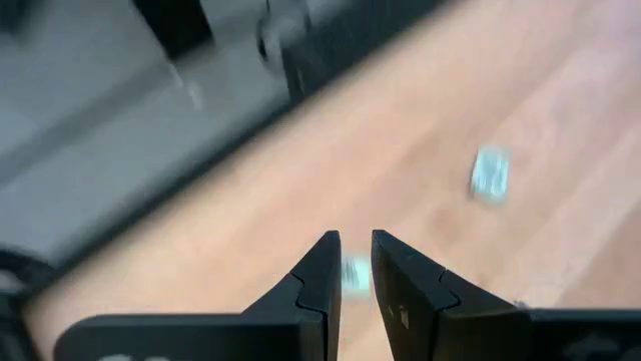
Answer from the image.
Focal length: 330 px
Input: Camera distance of the surface at (268, 170)?
Output: about 338 millimetres
Input: what depth is the surface at (281, 188) at
Output: about 329 millimetres
Input: From the camera's point of view, how much farther is the surface at (193, 63) than the surface at (207, 227)?
Output: about 1257 millimetres
Input: Quick check: how far is the surface at (487, 29) from the surface at (281, 188)?
Output: about 336 millimetres
Input: How far away does the surface at (142, 219) sit from the point where this was shot?
Output: about 306 millimetres
Input: Judging by depth only, is the surface at (487, 29) nearer to the viewer than the surface at (119, 103)? Write 1 for yes and 0 for no.
Output: 1
